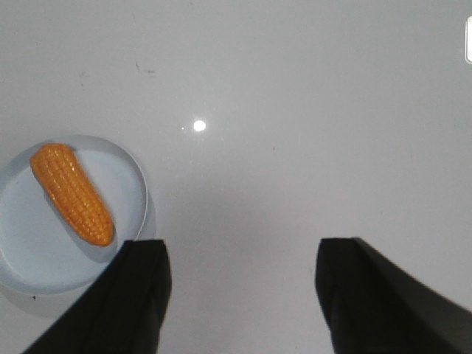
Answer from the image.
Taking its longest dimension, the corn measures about 12.9 centimeters.
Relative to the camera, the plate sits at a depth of 39.1 centimeters.
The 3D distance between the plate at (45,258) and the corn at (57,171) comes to 9.4 centimeters.
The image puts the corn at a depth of 38.6 centimeters.
